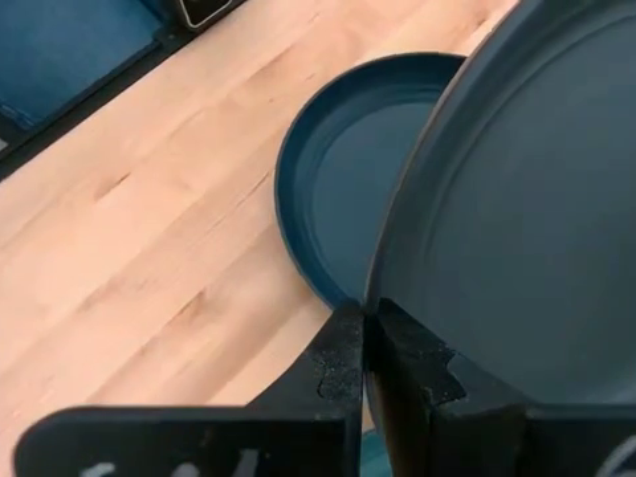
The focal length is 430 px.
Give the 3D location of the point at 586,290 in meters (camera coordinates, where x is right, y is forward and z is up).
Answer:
(0.080, 0.126, -0.016)

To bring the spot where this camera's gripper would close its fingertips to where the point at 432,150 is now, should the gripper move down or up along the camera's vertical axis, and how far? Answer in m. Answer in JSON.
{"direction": "up", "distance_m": 0.039}

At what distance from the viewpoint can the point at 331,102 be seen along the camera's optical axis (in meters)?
0.279

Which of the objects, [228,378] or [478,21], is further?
[478,21]

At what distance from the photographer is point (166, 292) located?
0.849 ft

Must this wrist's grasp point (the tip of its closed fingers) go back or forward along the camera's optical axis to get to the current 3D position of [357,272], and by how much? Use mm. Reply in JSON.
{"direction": "forward", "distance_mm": 144}

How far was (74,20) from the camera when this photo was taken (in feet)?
1.433

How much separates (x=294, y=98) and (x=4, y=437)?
26.6cm

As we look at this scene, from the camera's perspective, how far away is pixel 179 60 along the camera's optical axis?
12.59 inches

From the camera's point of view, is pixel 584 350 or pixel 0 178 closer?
pixel 584 350

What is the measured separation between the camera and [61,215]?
0.904ft

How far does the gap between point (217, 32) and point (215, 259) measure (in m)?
0.181

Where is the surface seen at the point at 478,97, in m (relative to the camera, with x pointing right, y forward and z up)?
(0.037, 0.098, 0.032)

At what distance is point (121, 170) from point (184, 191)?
0.046 metres

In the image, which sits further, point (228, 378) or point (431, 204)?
point (228, 378)

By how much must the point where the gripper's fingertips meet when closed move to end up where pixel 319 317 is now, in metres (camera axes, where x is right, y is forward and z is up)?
(-0.012, 0.145, -0.027)

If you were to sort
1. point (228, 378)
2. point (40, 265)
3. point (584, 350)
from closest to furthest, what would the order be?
point (584, 350) → point (228, 378) → point (40, 265)

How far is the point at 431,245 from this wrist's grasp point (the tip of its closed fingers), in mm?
24

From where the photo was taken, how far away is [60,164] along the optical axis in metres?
0.288

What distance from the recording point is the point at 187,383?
241 millimetres

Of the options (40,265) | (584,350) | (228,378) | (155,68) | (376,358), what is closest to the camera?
(376,358)

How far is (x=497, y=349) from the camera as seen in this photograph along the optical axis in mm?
126

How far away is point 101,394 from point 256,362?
86 millimetres

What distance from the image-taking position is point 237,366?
0.244 m

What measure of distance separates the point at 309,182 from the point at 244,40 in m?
0.137

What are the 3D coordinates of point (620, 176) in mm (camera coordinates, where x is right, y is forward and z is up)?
(84, 116, 17)

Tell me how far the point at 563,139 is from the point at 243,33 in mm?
282
